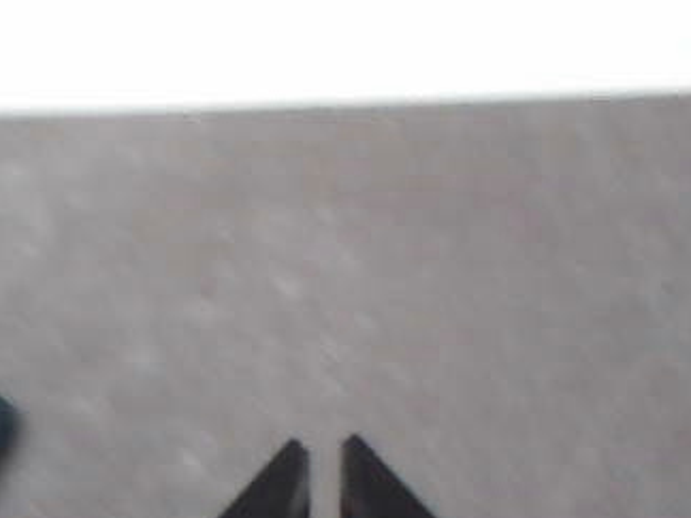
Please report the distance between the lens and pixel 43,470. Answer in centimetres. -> Roughly 36.9 cm from the viewpoint.
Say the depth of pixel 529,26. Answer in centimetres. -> About 71.1 cm from the camera.
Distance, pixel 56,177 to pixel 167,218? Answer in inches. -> Estimated: 4.1 in.
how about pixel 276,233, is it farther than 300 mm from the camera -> yes
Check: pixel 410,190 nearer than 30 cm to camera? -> no
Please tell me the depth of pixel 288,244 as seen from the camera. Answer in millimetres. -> Approximately 531 mm.
